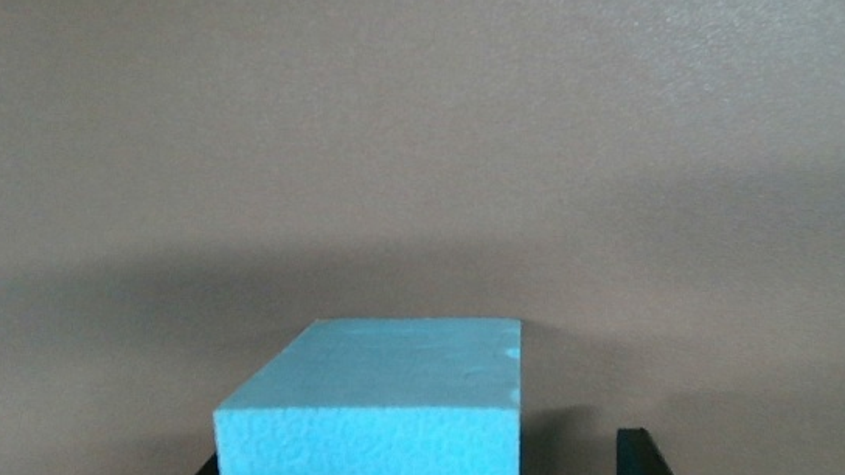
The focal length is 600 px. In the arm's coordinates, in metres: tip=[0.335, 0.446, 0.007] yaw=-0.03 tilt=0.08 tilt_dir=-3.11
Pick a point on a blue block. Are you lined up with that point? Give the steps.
Blue block: at (372, 443)
Going straight down, the gripper lands at: (442, 438)
Gap right in the picture ≈ -0.006 m
Gap up in the picture ≈ 0.025 m
Picture right, in the arm's axes = (cos(yaw), sin(yaw)) = (cos(-0.03), sin(-0.03)) = (1.000, -0.030)
Picture up, in the arm's axes = (-sin(yaw), cos(yaw)) = (0.030, 1.000)
Move = gap right × picture right + gap up × picture up = -0.006 × (1.000, -0.030) + 0.025 × (0.030, 1.000) = (-0.005, 0.025) m
New position = tip + move = (0.335, 0.446) + (-0.005, 0.025) = (0.330, 0.471) m
Distance to move = √((-0.005)² + 0.025²) = 0.025 m
Lined up (within 0.02 m)? 0.025 ≥ 0.02, so no
